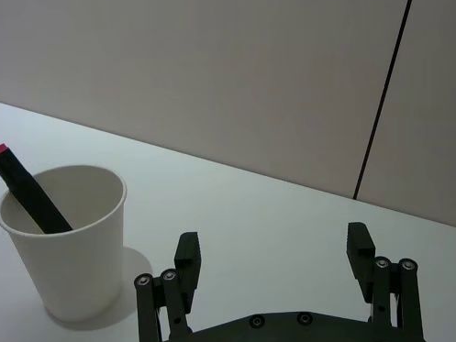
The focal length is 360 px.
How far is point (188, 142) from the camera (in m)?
0.545
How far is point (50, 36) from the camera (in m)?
0.532
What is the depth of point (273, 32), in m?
0.429
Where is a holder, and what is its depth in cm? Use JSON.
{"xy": [64, 253], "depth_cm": 25.4}
